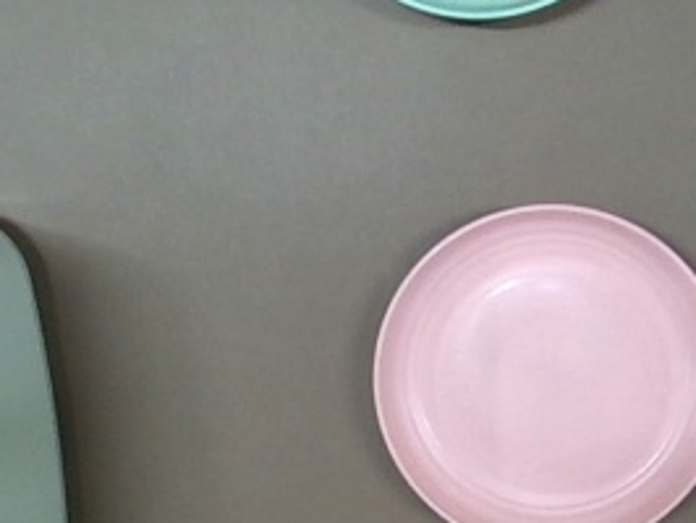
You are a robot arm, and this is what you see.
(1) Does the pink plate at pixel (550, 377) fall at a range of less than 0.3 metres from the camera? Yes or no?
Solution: No
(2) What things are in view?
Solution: A pink plate, part of a teal round item, and part of a grey-green object with a dark edge
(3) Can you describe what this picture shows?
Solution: An empty pink plate sits on a plain grey-brown surface, with the edge of a teal round item at the top and part of a grey-green object with a dark edge at the left.
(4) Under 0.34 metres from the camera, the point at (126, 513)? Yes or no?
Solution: No
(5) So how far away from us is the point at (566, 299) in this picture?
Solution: ~0.572 metres
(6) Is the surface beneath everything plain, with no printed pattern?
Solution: Yes, it's plain.
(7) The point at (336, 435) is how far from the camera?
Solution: ~0.607 metres
